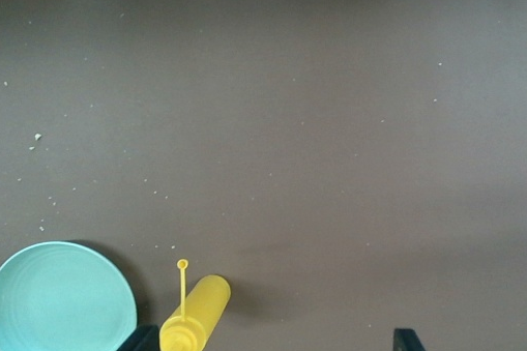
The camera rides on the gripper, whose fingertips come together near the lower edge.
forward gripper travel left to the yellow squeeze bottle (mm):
231
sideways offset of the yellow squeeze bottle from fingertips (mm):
left by 110
